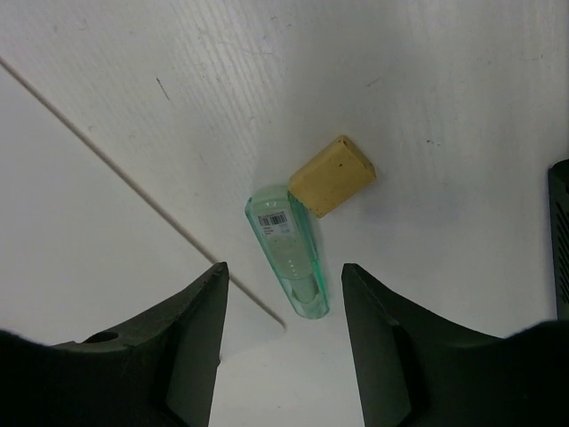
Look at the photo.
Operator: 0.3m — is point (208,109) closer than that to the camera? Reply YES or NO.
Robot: YES
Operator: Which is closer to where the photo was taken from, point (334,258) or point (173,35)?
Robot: point (173,35)
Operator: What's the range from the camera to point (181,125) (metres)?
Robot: ~0.156m
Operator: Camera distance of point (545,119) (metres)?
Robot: ~0.134m
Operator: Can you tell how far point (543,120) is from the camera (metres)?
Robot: ~0.134m
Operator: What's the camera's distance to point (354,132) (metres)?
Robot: ~0.147m
